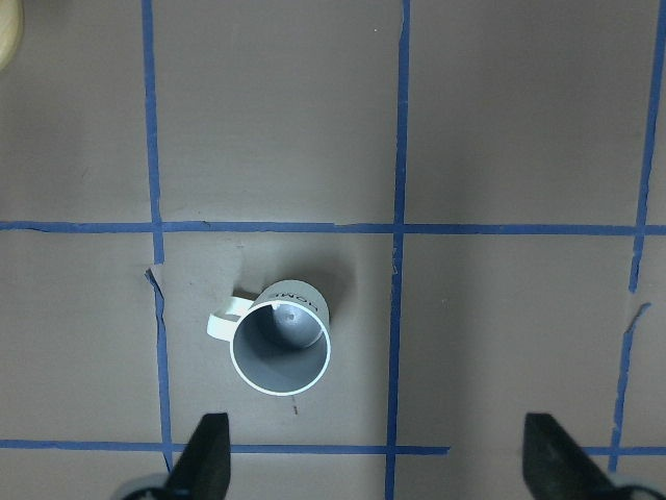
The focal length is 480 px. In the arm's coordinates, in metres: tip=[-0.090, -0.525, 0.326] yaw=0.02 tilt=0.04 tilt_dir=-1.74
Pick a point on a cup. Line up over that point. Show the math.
Cup: pixel (276, 333)
Spot straight below the gripper: (350, 260)
Offset right in the picture ≈ -0.079 m
Offset up in the picture ≈ -0.076 m
Picture right, in the arm's axes = (cos(yaw), sin(yaw)) = (cos(0.02), sin(0.02)) = (1.000, 0.020)
Picture up, in the arm's axes = (-sin(yaw), cos(yaw)) = (-0.020, 1.000)
Move = offset right * picture right + offset up * picture up = -0.079 * (1.000, 0.020) + (-0.076) * (-0.020, 1.000) = (-0.077, -0.078) m
New position = tip + move = (-0.090, -0.525) + (-0.077, -0.078) = (-0.167, -0.603) m
Distance to move = sqrt((-0.077)^2 + (-0.078)^2) = 0.110 m
Already lined up (within 0.02 m)? 0.110 >= 0.02, so no
